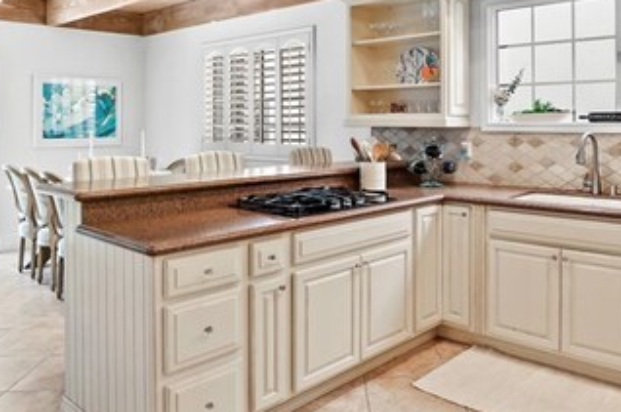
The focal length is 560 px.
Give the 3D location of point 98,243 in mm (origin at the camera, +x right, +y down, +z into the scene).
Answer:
(-889, 139, 2595)

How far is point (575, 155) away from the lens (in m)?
3.42

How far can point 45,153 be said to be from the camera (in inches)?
270

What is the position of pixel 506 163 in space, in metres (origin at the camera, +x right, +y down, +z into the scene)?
(1.38, -0.30, 3.79)

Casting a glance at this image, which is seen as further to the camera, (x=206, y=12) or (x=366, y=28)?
(x=206, y=12)

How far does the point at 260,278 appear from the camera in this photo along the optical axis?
8.60 feet

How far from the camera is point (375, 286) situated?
10.4 feet

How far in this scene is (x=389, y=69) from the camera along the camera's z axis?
443cm

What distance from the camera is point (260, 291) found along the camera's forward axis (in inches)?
103

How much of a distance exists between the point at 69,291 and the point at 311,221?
116cm

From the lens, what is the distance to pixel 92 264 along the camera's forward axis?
266 centimetres

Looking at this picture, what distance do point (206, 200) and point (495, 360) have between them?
6.19ft

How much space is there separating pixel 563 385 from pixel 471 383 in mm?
478

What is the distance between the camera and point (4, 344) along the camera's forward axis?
13.0 feet

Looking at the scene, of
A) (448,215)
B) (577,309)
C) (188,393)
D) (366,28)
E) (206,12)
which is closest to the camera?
(188,393)

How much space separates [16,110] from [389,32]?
4447 mm

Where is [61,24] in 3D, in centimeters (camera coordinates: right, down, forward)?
(-277, -208, 650)

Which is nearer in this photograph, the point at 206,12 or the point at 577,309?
the point at 577,309

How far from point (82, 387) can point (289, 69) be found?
3397 millimetres

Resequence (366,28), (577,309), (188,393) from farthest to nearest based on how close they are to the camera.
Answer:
(366,28) > (577,309) > (188,393)

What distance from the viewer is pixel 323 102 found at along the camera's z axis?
508 cm

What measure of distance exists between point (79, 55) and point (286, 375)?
18.0ft

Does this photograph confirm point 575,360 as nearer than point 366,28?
Yes
